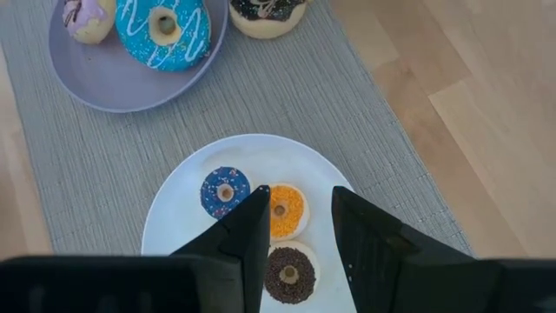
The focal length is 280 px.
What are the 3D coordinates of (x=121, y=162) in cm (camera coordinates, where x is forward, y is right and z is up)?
(28.8, -16.1, -0.5)

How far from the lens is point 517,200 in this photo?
239 mm

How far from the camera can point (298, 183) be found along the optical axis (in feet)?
0.832

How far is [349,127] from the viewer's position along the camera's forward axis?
268 millimetres

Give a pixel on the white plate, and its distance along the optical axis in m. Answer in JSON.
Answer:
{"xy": [174, 216], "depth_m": 0.260}

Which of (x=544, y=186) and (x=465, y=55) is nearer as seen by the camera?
(x=544, y=186)

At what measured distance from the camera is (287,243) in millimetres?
228

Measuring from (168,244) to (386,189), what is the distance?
20.5 centimetres

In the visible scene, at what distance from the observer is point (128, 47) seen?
257mm

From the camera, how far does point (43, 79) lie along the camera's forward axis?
1.049ft

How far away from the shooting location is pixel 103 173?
288 mm

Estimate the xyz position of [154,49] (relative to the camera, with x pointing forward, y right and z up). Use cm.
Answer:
(26.0, -11.5, 10.1)

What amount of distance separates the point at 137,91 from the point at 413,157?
28.5 cm

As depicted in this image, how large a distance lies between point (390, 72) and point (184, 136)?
0.215m

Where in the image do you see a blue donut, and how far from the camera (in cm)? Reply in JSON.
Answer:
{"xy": [165, 31], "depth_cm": 26.3}

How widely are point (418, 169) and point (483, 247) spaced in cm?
8.3

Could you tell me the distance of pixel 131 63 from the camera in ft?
1.005

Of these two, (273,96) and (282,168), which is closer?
(282,168)
